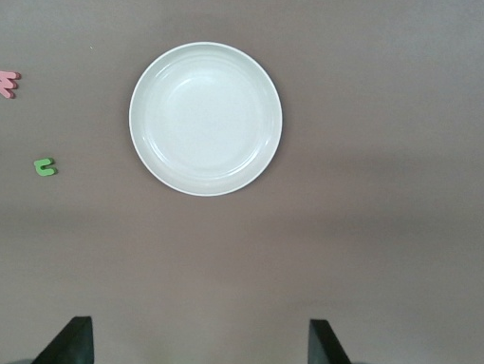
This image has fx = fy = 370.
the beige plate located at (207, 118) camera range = 0.495 metres.
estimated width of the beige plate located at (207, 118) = 0.200 metres.
